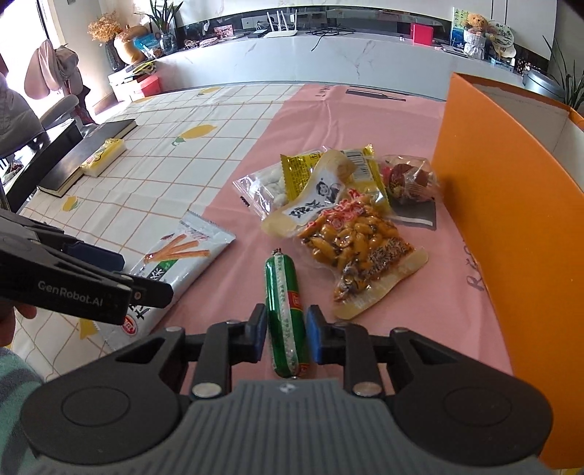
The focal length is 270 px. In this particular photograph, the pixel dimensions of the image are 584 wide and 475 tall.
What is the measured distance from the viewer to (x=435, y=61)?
1.095 m

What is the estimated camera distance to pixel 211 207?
0.846ft

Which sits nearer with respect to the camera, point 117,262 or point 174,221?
point 117,262

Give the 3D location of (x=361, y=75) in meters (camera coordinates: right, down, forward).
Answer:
(0.426, -0.996, 1.329)

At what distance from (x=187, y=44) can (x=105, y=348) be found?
2.149 m

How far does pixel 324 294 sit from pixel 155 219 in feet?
0.619

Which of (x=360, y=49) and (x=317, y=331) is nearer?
(x=317, y=331)

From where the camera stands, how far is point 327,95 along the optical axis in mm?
387

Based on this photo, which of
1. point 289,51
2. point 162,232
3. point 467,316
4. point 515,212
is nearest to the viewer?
point 515,212

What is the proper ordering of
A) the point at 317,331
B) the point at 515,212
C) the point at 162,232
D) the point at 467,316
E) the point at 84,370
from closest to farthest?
the point at 84,370, the point at 317,331, the point at 515,212, the point at 467,316, the point at 162,232

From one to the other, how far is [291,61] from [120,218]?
61.81 inches

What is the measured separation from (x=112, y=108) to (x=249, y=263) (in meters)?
2.620

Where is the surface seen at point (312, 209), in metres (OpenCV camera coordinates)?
(0.018, -0.028, 0.203)

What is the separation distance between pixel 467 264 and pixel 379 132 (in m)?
0.202

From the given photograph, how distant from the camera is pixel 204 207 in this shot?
0.851ft

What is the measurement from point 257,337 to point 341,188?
0.471 ft

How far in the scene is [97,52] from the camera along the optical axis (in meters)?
1.526

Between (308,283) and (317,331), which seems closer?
(317,331)

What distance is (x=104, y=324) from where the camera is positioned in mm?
183

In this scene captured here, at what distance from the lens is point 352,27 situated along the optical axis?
1.318 metres

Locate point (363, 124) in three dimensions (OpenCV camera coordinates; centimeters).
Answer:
(9.8, -16.1, 32.6)

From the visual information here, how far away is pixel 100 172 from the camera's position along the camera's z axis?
0.342 metres

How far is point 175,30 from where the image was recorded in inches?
59.15
